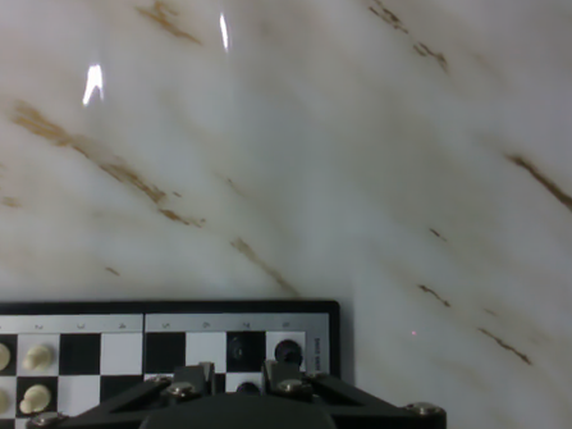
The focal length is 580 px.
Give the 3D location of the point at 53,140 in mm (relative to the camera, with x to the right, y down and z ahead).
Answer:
(-136, -43, 331)

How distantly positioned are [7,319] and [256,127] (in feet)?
0.583

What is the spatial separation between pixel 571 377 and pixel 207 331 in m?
0.219

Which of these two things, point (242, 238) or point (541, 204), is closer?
point (242, 238)

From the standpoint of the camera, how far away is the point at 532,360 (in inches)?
14.06

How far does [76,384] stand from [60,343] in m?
0.024

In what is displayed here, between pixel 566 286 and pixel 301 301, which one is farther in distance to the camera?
pixel 566 286

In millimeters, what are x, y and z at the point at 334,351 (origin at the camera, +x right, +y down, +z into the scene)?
(27, 78, 331)

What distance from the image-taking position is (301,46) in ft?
1.153

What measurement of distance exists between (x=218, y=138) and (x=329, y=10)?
0.104 m

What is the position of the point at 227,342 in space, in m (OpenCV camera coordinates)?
(-0.033, 0.072, 0.322)

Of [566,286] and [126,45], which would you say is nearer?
[126,45]

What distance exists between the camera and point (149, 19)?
341 mm

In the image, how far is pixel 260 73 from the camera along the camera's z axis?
1.140ft

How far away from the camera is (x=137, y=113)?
337 millimetres

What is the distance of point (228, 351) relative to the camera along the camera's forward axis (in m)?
0.322

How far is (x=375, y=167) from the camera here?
0.353 m

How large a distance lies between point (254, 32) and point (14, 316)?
21.4cm

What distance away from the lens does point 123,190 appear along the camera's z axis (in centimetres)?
33.4

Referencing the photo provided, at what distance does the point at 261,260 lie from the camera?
0.341m

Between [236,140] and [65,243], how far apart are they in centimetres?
11.6
